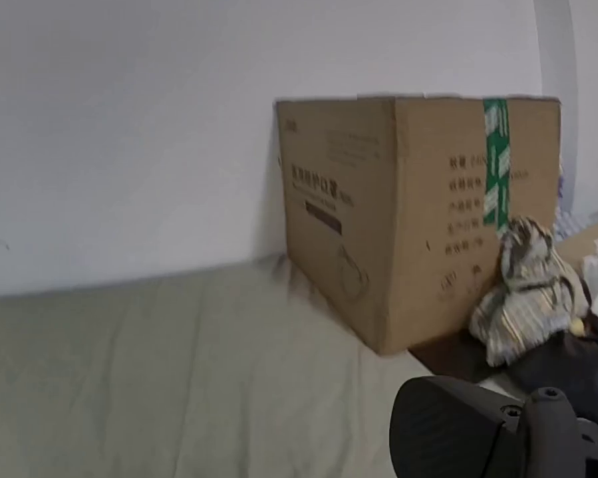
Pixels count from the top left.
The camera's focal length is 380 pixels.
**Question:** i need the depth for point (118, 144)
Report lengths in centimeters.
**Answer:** It's roughly 97.3 centimeters from the lens.

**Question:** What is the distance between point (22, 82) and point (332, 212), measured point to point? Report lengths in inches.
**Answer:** My estimate is 36.8 inches.

